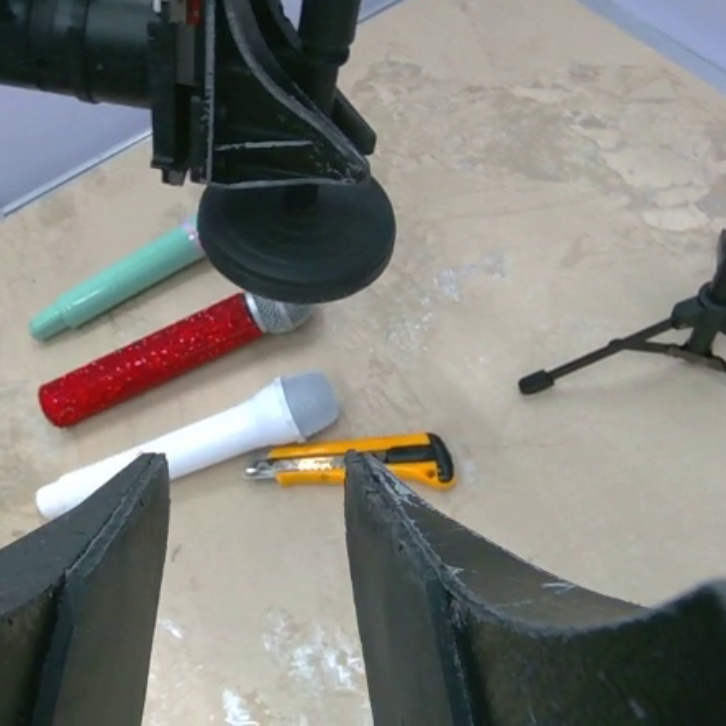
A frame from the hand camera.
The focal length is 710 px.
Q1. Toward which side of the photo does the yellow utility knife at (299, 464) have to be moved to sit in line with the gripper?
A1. Left.

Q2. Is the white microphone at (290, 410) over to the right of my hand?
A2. Yes.

